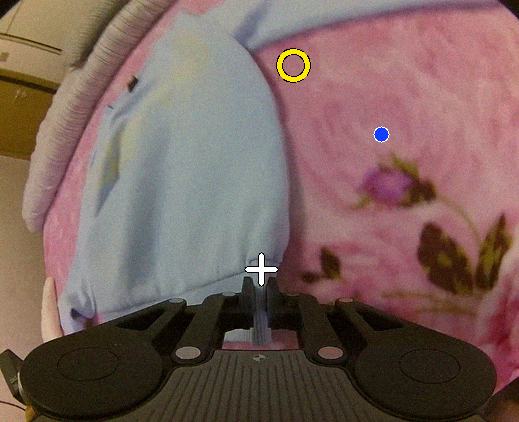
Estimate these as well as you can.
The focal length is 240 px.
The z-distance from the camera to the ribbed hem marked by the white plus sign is 15.0cm.
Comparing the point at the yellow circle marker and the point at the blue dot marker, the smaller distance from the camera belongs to the point at the blue dot marker.
